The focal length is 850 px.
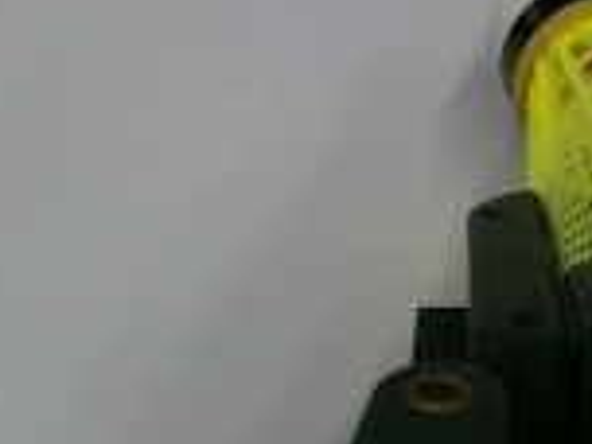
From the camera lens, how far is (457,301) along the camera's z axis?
0.133 metres

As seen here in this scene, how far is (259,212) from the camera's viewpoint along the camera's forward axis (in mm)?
152

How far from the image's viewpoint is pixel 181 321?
143mm

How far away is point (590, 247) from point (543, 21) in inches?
1.44

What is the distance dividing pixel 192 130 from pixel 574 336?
0.100m

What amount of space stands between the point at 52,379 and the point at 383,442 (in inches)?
3.42

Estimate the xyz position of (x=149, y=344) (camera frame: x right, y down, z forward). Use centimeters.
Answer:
(-2.2, 2.0, 14.2)

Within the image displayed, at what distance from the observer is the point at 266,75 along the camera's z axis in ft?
0.554

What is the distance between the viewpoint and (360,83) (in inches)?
6.41

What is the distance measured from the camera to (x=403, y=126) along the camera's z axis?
0.508 ft

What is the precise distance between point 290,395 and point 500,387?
2.45 inches

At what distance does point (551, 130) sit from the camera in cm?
10.9

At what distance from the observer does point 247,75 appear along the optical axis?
0.557 feet

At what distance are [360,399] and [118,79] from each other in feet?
0.275

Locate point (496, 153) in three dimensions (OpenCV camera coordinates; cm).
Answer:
(3.6, -1.2, 14.7)

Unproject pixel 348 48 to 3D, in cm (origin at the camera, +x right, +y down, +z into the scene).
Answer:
(1.1, -3.4, 16.8)

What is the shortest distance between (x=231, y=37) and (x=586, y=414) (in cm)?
12.1

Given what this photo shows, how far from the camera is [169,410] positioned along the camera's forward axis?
13.5 centimetres
